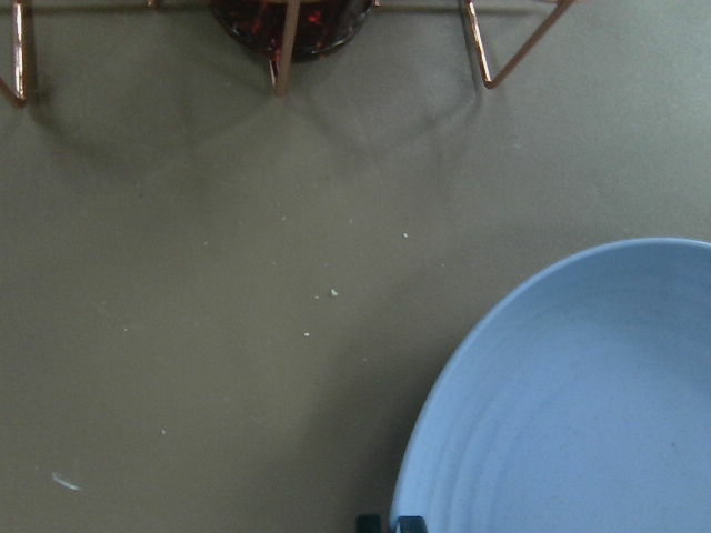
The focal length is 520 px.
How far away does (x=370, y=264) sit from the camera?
0.198m

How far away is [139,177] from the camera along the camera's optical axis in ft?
0.608

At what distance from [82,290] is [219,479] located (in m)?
0.078

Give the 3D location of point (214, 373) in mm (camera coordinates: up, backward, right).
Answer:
(-36, -178, -49)

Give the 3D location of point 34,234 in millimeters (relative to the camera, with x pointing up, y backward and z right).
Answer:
(12, -174, -109)

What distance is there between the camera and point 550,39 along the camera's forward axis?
0.236 metres

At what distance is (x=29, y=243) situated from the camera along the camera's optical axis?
0.173 meters

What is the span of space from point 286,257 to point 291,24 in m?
0.078

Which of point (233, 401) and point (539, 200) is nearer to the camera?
point (233, 401)

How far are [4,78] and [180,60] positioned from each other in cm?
6.0

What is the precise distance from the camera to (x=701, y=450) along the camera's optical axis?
0.677 feet

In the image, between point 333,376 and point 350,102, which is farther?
point 350,102

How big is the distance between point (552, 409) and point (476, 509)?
0.156 feet

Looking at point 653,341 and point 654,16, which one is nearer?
point 653,341

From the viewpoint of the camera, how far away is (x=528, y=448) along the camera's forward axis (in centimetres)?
19.2

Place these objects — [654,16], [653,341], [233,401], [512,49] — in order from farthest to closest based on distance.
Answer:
[654,16]
[512,49]
[653,341]
[233,401]

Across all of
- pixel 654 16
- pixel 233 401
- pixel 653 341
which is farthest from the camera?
pixel 654 16

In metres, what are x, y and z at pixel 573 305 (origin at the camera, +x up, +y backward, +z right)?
(-0.014, -0.195, 0.082)

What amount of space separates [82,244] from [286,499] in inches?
4.38

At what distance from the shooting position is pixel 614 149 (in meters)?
0.232

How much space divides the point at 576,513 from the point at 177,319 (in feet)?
0.532

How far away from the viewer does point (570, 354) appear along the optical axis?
0.199 meters

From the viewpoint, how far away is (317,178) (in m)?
0.199
